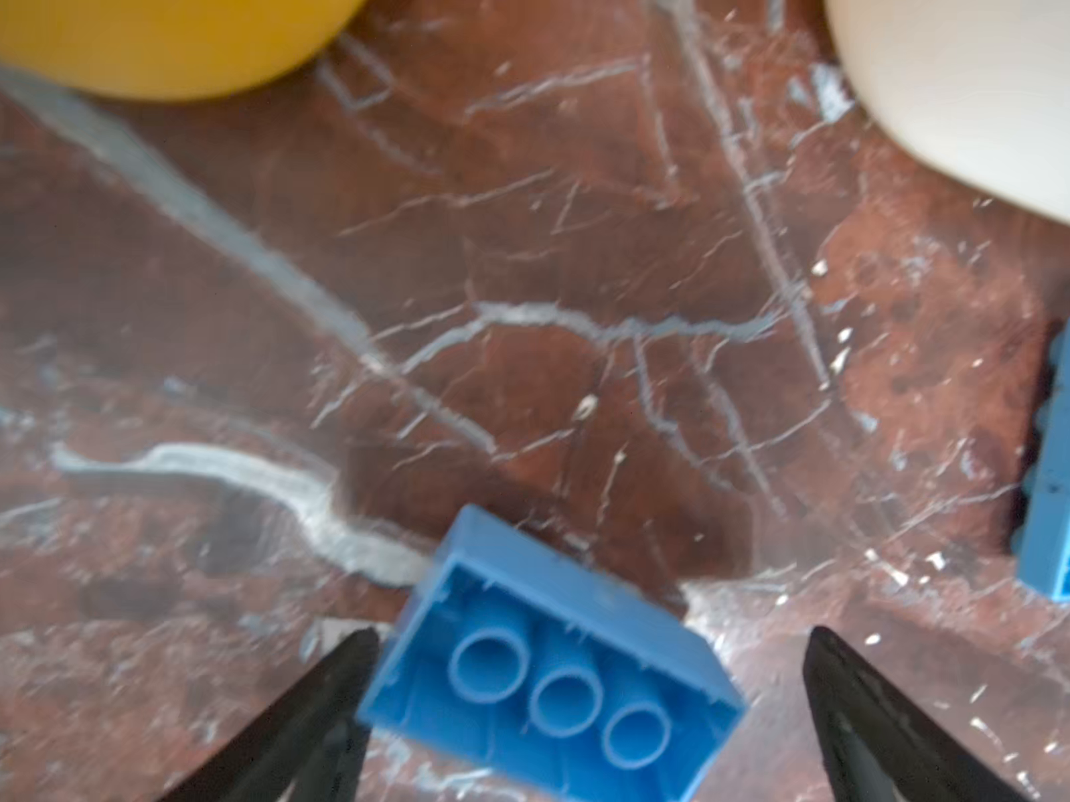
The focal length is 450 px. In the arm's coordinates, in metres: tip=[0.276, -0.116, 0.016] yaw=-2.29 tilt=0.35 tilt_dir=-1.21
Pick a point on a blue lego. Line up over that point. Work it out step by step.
Blue lego: pixel (536, 673)
Spot straight below the gripper: (586, 660)
Gap right in the picture ≈ -0.011 m
Gap up in the picture ≈ 0.006 m (measured parallel to the ground, though from here the point appears below the landing spot)
Picture right, in the arm's axes = (cos(yaw), sin(yaw)) = (cos(-2.29), sin(-2.29)) = (-0.659, -0.752)
Picture up, in the arm's axes = (-sin(yaw), cos(yaw)) = (0.752, -0.659)
Move = gap right × picture right + gap up × picture up = -0.011 × (-0.659, -0.752) + 0.006 × (0.752, -0.659) = (0.012, 0.004) m
New position = tip + move = (0.276, -0.116) + (0.012, 0.004) = (0.288, -0.112) m
Distance to move = √(0.012² + 0.004²) = 0.013 m
Lined up to begin with (within 0.02 m)? 0.013 < 0.02, so yes
